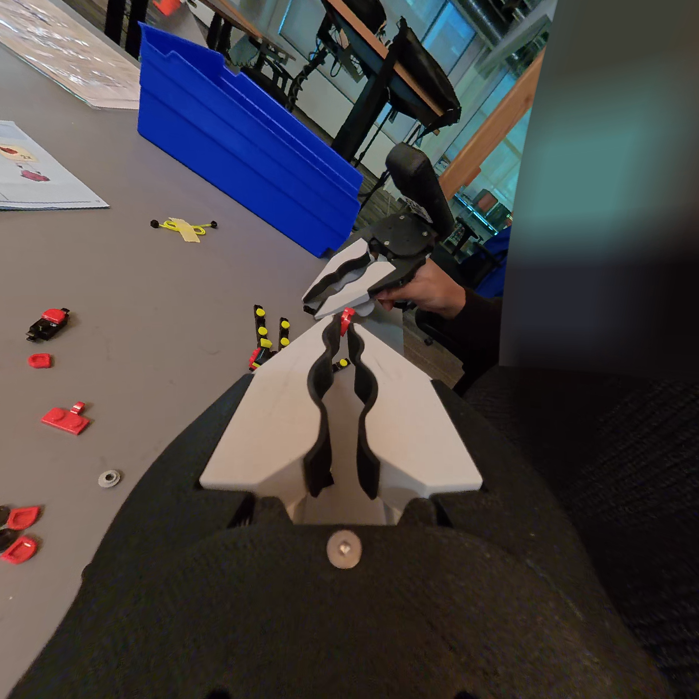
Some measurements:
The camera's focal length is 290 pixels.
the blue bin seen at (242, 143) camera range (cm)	35
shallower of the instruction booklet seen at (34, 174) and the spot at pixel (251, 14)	instruction booklet seen at (34, 174)
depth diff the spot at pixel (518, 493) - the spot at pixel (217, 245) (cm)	-25
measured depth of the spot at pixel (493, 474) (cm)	7
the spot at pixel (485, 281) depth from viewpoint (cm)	204
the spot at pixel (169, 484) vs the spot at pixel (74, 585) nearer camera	spot at pixel (169, 484)
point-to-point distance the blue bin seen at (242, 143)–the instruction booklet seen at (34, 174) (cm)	20
